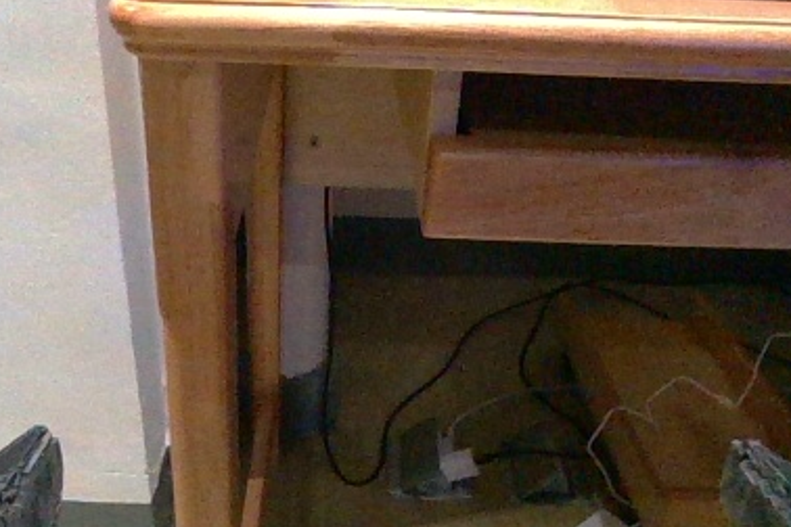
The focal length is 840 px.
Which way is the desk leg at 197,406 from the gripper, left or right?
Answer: Easy: left.
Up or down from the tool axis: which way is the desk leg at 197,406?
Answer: Move down.
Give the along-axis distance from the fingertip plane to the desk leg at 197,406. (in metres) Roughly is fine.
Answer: Approx. 0.30 metres.
